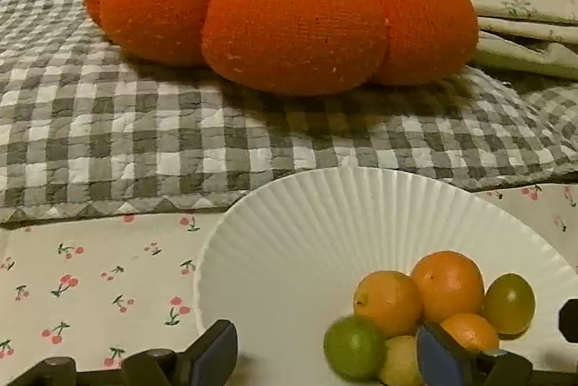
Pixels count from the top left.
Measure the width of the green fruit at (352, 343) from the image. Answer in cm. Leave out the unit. 2.7
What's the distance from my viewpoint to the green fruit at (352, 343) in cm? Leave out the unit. 19.6
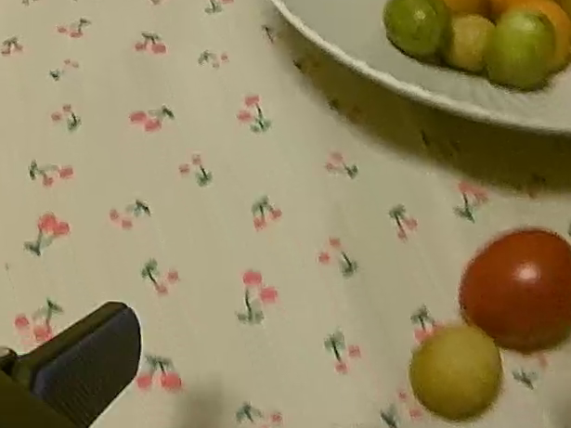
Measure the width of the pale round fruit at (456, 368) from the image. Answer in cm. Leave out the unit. 2.7
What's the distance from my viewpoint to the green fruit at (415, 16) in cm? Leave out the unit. 27.8
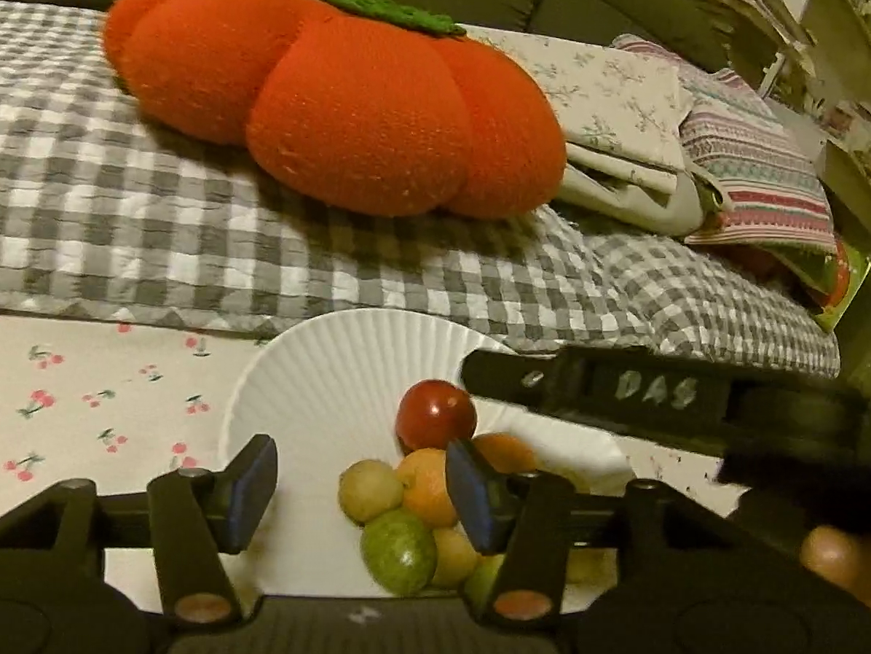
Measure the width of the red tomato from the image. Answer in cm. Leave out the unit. 3.6
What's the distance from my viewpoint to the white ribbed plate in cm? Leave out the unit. 24.7
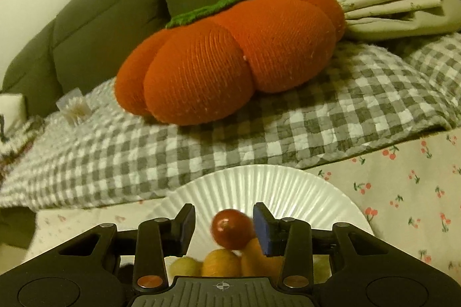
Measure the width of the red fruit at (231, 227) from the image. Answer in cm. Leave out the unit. 3.5
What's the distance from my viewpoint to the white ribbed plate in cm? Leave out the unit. 21.2
